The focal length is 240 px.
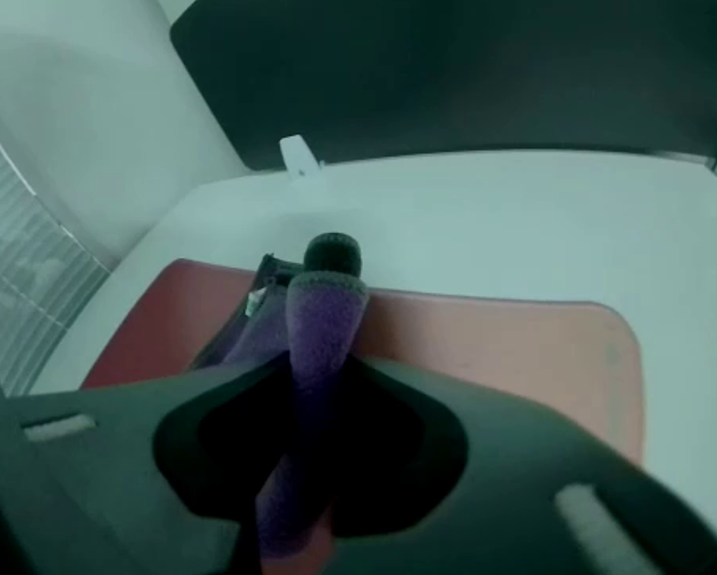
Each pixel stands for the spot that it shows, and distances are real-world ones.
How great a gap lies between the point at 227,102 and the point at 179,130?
0.315 metres

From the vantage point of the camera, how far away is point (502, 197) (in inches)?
8.94

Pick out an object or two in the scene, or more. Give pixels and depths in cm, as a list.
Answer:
- cloth (322, 330): 9.0 cm

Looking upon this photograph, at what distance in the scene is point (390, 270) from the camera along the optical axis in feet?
0.697

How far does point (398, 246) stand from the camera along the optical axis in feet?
0.733

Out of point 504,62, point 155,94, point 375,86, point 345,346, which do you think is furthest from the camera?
point 155,94

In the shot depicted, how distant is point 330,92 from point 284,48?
73 millimetres

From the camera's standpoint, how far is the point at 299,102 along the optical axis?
0.221 meters

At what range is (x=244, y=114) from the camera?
0.244 m

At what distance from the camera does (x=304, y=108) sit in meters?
0.227

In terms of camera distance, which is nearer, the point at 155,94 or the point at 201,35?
the point at 201,35

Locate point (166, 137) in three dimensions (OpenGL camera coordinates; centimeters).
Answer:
(-43.5, 33.0, -36.4)

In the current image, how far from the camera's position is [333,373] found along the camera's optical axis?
0.095 metres

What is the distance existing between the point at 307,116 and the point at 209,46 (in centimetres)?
16.3

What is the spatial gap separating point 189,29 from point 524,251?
0.445 m

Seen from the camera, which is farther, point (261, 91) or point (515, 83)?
point (261, 91)

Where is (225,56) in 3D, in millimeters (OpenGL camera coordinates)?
(-155, 276, -174)

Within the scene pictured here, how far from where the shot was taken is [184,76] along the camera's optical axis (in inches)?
13.43
